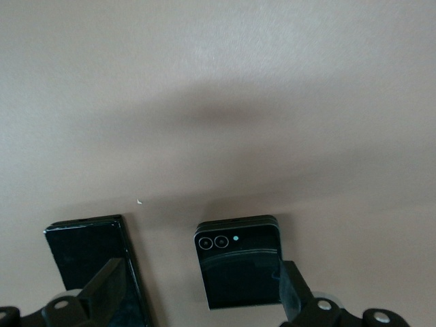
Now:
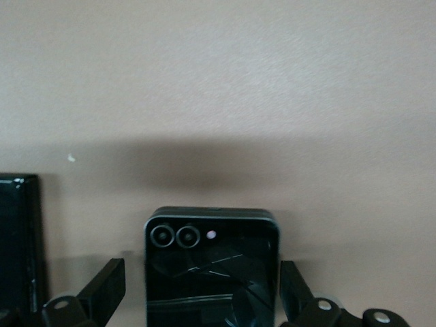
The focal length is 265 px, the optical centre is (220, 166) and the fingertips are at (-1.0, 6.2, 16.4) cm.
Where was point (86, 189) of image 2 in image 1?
[152, 219]
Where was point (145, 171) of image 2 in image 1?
[186, 203]
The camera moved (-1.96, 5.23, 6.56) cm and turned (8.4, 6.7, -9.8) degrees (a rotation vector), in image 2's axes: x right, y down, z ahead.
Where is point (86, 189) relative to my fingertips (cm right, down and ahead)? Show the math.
In image 1: (152, 219)
Lens distortion: small
Without the rotation = (152, 219) rotated by (-8.4, -6.7, 9.8) degrees = (102, 247)
Disparity in y = 247 − 189 = 58 px
Pixels from centre = 247 − 166 = 81 px
Depth = (focal length × move down − pixels from centre × move ahead) ÷ disparity = (265 × 5.23 − 81 × 6.56) ÷ 58 = (1385.95 − 531.36) ÷ 58 = 854.59 ÷ 58 = 14.7 cm
Right of the camera = (x − centre x) × depth ÷ focal length = (86 − 220) × 14.7 ÷ 265 = -7.4 cm
Down from the camera = (y − centre y) × depth ÷ focal length = (189 − 166) × 14.7 ÷ 265 = 1.3 cm
From the fingertips = (right, down, depth) − fingertips = (-7.4, 1.3, 14.7) − (-1.0, 6.2, 16.4) = (-6.4, -4.9, -1.7) cm
Between the fingers? no
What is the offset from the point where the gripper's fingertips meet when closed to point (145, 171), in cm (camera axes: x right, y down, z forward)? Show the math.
In image 1: (186, 203)
Lens distortion: small
Without the rotation = (186, 203) rotated by (-8.4, -6.7, 9.8) degrees = (143, 235)
Disparity in y = 235 − 171 = 64 px
Pixels from centre = 235 − 166 = 69 px
Depth = (focal length × move down − pixels from centre × move ahead) ÷ disparity = (265 × 5.23 − 69 × 6.56) ÷ 64 = (1385.95 − 452.64) ÷ 64 = 933.31 ÷ 64 = 14.6 cm
Right of the camera = (x − centre x) × depth ÷ focal length = (145 − 220) × 14.6 ÷ 265 = -4.1 cm
Down from the camera = (y − centre y) × depth ÷ focal length = (171 − 166) × 14.6 ÷ 265 = 0.3 cm
From the fingertips = (right, down, depth) − fingertips = (-4.1, 0.3, 14.6) − (-1.0, 6.2, 16.4) = (-3.1, -5.9, -1.8) cm
Between the fingers? no
